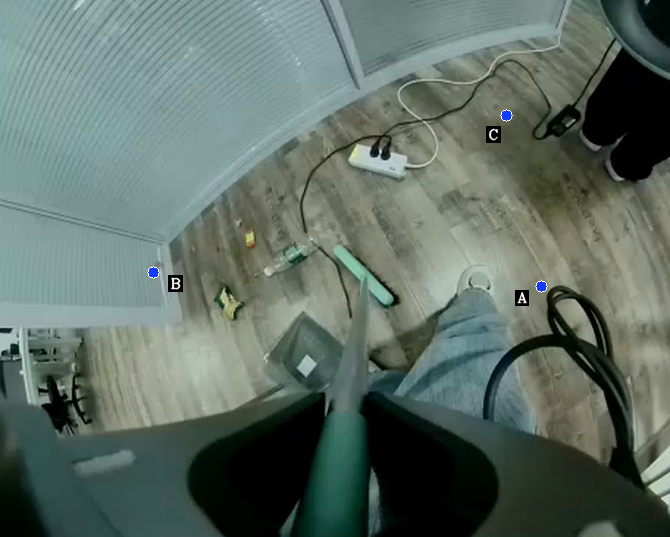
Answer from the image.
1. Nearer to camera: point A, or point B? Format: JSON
{"answer": "point A"}
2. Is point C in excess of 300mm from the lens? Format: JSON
{"answer": true}
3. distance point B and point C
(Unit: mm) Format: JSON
{"answer_mm": 1828}
